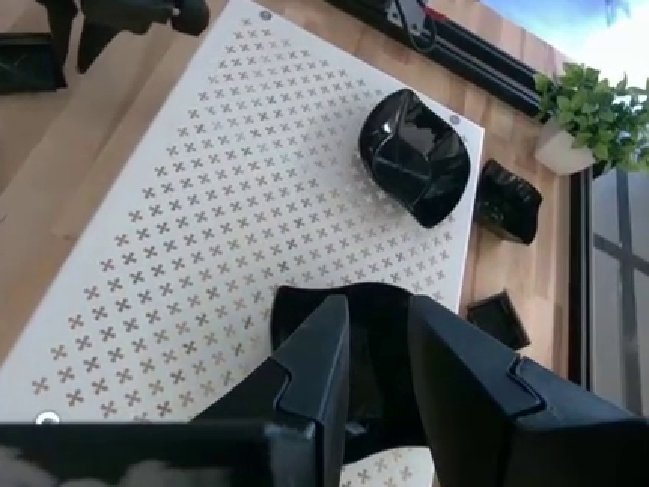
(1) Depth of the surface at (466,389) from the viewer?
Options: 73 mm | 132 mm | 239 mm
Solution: 73 mm
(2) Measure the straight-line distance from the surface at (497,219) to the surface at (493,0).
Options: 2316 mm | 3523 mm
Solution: 2316 mm
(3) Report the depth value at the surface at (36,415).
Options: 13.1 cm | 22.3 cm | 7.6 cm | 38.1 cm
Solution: 22.3 cm
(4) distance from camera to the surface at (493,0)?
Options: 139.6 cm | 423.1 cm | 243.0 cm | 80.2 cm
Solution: 243.0 cm
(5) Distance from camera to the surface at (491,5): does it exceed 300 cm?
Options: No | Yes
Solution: No
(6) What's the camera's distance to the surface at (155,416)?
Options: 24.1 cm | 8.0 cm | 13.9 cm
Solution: 24.1 cm
